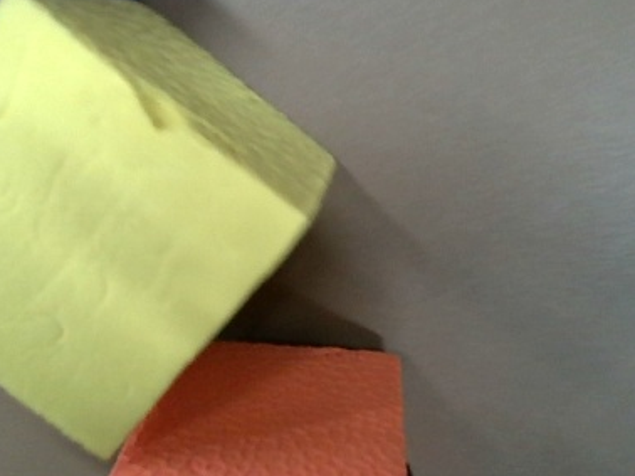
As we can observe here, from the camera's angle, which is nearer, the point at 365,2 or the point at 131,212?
the point at 131,212

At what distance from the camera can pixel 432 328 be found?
173mm

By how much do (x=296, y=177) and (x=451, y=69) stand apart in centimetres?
5.3

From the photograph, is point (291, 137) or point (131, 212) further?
point (291, 137)

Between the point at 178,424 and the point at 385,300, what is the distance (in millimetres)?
62

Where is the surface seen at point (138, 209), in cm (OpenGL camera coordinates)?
(-2.9, 0.5, -10.7)

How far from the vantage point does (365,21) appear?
5.94 inches

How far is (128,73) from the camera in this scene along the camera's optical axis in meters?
0.104

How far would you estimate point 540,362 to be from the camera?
0.570 feet

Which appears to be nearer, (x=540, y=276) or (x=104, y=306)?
(x=104, y=306)

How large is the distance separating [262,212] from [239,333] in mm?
78

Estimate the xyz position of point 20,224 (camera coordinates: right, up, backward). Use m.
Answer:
(-0.050, 0.002, -0.109)

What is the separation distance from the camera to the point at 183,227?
108 millimetres

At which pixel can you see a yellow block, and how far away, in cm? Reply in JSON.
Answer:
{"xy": [89, 204], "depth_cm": 10.7}

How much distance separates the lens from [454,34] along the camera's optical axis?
0.150m

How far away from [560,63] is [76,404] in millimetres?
126

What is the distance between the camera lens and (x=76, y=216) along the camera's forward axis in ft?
0.354

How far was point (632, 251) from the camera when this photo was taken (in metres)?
0.162
